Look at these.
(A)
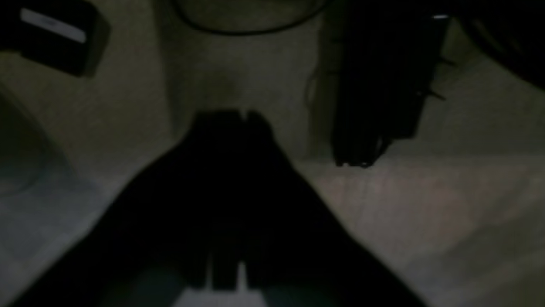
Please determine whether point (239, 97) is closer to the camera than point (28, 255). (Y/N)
Y
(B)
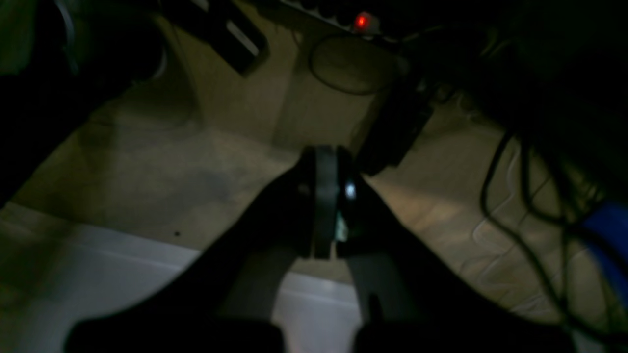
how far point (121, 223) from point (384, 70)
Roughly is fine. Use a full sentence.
The Euclidean distance from point (121, 223) to point (384, 70) measures 1284mm.
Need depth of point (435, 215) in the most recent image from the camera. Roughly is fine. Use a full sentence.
Looking through the camera, point (435, 215) in the most recent image is about 1095mm away.
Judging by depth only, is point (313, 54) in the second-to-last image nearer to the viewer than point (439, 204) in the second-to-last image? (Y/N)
Y
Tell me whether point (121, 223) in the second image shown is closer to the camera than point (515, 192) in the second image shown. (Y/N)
N
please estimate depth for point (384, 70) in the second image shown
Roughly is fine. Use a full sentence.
Along the camera's viewing axis, point (384, 70) in the second image shown is 791mm out.
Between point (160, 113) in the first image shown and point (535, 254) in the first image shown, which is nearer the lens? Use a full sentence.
Between point (535, 254) in the first image shown and point (160, 113) in the first image shown, the one closer to the camera is point (160, 113) in the first image shown.
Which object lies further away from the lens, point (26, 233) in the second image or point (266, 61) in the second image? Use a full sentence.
Checking point (26, 233) in the second image against point (266, 61) in the second image, the farther from the camera turns out to be point (26, 233) in the second image.
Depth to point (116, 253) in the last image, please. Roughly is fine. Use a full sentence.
Seen from the camera, point (116, 253) in the last image lies at a depth of 1191mm.
